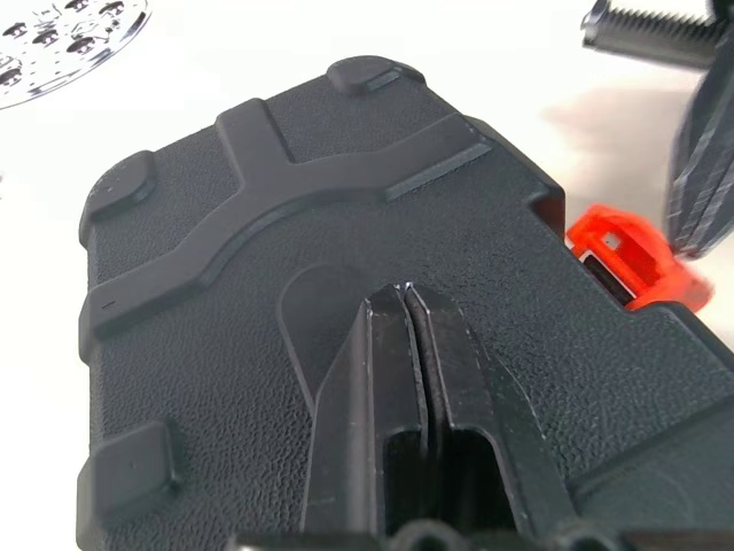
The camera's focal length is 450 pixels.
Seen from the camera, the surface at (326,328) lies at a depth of 4.2 in.
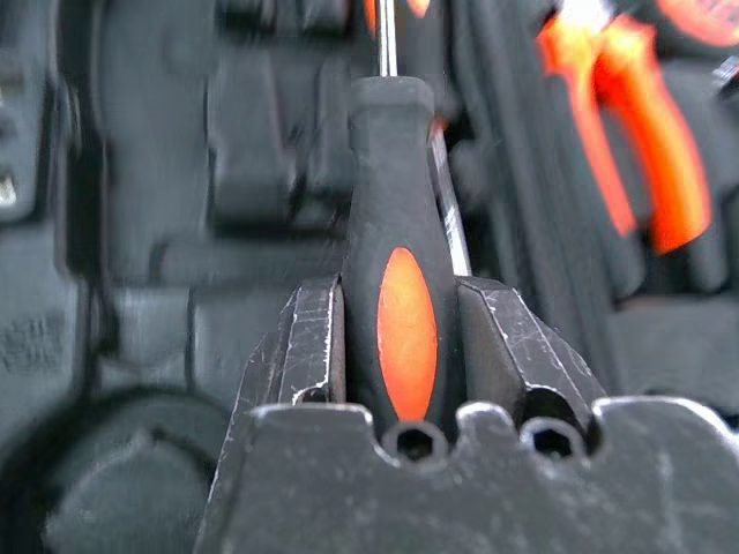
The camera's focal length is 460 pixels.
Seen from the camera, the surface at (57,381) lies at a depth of 3.7 in.
